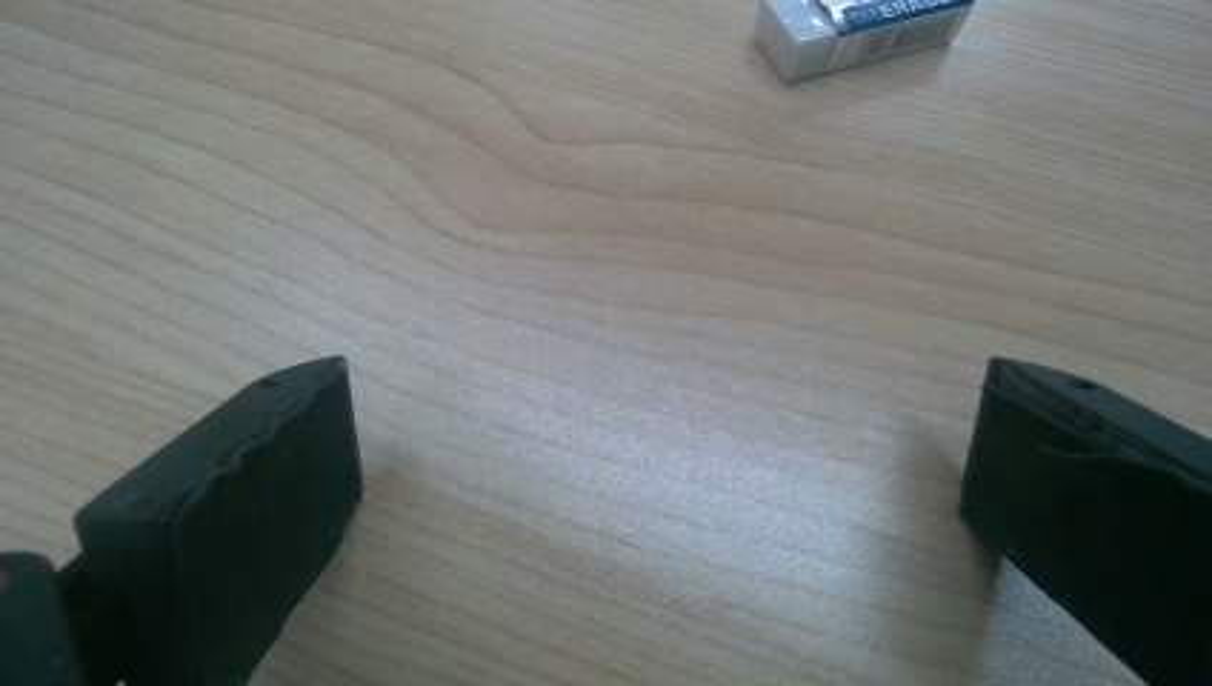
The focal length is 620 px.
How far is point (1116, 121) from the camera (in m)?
0.131
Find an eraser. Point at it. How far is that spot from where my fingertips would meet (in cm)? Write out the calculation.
Where the fingertips would meet: at (653, 378), depth ≈ 11.2 cm
Eraser: at (818, 35), depth ≈ 12.8 cm
Forward = object depth - fingertip depth = 12.8 - 11.2 = 1.6 cm
Right of the fingertips ≈ 3.5 cm
Down from the fingertips ≈ -7.0 cm
Straight-line distance = √(forward² + right² + down²) = √(1.6² + 3.5² + (-7.0)²) = 8.0 cm
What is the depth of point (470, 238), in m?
0.118
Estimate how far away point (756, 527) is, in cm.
9.4
